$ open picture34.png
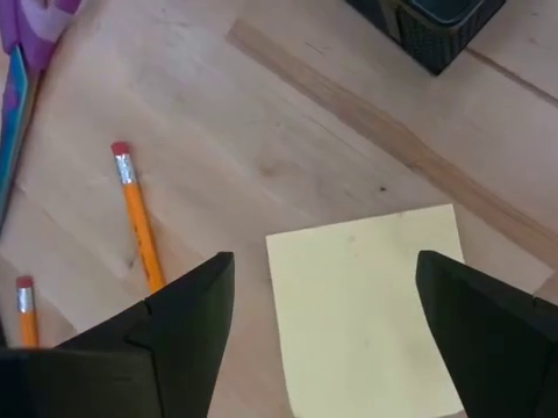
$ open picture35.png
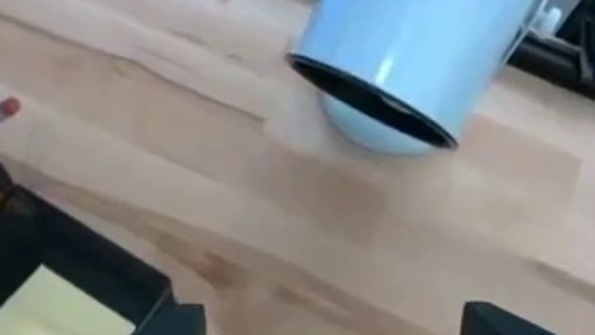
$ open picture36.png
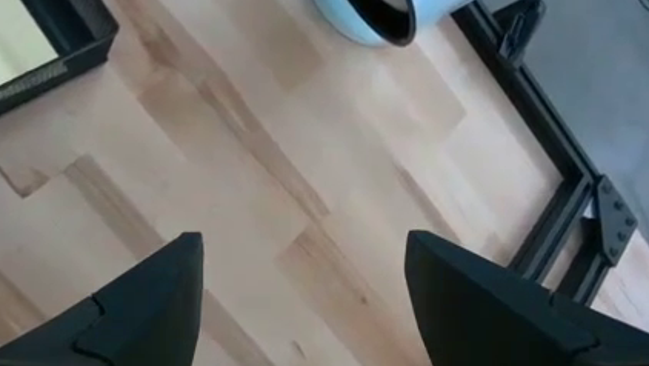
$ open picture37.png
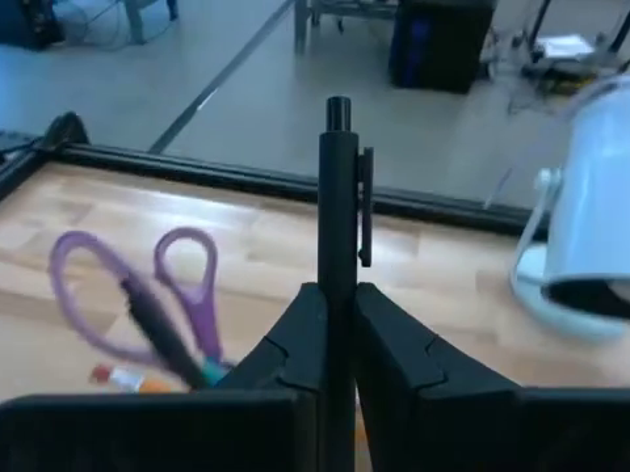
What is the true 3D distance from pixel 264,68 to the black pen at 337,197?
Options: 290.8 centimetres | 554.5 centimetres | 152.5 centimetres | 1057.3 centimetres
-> 290.8 centimetres
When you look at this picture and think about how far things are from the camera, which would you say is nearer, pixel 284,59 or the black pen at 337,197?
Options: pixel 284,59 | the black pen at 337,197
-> the black pen at 337,197
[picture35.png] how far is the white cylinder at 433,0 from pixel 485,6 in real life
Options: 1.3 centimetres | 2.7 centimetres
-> 2.7 centimetres
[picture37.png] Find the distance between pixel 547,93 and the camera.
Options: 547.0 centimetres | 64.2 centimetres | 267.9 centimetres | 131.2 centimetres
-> 267.9 centimetres
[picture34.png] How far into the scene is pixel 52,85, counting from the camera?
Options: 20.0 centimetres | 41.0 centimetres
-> 20.0 centimetres
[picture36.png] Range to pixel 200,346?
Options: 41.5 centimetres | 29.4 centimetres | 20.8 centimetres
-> 29.4 centimetres
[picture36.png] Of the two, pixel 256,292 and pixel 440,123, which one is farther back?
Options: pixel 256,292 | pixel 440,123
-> pixel 440,123
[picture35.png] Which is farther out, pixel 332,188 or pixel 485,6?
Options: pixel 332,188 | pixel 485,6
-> pixel 332,188
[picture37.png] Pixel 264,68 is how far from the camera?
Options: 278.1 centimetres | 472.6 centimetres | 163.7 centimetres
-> 278.1 centimetres
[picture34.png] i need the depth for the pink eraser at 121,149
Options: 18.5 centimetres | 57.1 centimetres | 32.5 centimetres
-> 18.5 centimetres
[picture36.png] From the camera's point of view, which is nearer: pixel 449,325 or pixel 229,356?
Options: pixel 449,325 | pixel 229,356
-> pixel 449,325
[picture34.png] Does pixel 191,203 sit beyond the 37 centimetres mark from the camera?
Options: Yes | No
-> No
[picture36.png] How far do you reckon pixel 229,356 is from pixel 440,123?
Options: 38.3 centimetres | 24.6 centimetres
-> 24.6 centimetres
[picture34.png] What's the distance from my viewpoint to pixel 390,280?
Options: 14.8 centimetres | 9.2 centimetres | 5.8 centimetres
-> 14.8 centimetres
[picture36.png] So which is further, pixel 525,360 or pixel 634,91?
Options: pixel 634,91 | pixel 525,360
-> pixel 634,91
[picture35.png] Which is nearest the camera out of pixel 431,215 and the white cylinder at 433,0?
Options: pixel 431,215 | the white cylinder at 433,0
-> the white cylinder at 433,0
